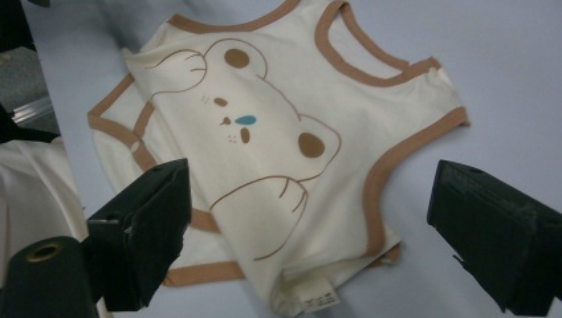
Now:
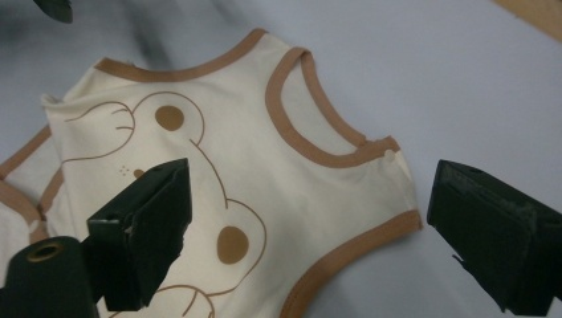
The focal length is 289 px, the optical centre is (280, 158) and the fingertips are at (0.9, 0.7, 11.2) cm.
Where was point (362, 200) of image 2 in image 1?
[415, 107]
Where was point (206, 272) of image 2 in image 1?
[293, 164]
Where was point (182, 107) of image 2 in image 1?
[246, 50]
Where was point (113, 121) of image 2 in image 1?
[187, 65]
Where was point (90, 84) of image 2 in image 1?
[164, 36]
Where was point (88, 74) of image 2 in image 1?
[162, 28]
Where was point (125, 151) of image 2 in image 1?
[202, 86]
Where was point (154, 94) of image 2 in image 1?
[221, 41]
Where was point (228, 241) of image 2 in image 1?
[307, 143]
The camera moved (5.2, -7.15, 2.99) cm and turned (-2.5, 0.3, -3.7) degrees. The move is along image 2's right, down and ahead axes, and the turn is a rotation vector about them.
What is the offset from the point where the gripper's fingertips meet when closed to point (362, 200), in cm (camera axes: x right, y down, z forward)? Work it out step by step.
Match in image 1: (415, 107)
Lens distortion: small
Corrected for the turn = (415, 107) rotated by (2.5, -0.3, 3.7) degrees = (418, 103)
Shift in y = 103 − 200 = -97 px
Pixels from centre = 103 − 158 = -55 px
Depth = (focal length × move down − pixels from centre × move ahead) ÷ shift = (289 × (-7.15) − (-55) × 2.99) ÷ (-97) = (-2066.35 − (-164.45)) ÷ (-97) = -1901.9 ÷ (-97) = 19.6 cm
Right of the camera = (x − centre x) × depth ÷ focal length = (362 − 280) × 19.6 ÷ 289 = 5.6 cm
Down from the camera = (y − centre y) × depth ÷ focal length = (200 − 158) × 19.6 ÷ 289 = 2.8 cm
From the fingertips = (right, down, depth) − fingertips = (5.6, 2.8, 19.6) − (0.9, 0.7, 11.2) = (4.7, 2.1, 8.4) cm
Would the fingertips close on that exact spot? no
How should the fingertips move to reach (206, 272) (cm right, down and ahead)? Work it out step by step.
Match in image 1: (293, 164)
Lens distortion: small
Corrected for the turn = (293, 164) rotated by (2.5, -0.3, 3.7) degrees = (291, 152)
Shift in y = 152 − 272 = -120 px
Pixels from centre = 152 − 158 = -6 px
Depth = (focal length × move down − pixels from centre × move ahead) ÷ shift = (289 × (-7.15) − (-6) × 2.99) ÷ (-120) = (-2066.35 − (-17.94)) ÷ (-120) = -2048.41 ÷ (-120) = 17.1 cm
Right of the camera = (x − centre x) × depth ÷ focal length = (206 − 280) × 17.1 ÷ 289 = -4.4 cm
Down from the camera = (y − centre y) × depth ÷ focal length = (272 − 158) × 17.1 ÷ 289 = 6.7 cm
From the fingertips = (right, down, depth) − fingertips = (-4.4, 6.7, 17.1) − (0.9, 0.7, 11.2) = (-5.3, 6.0, 5.9) cm
Would the fingertips close on that exact spot? no
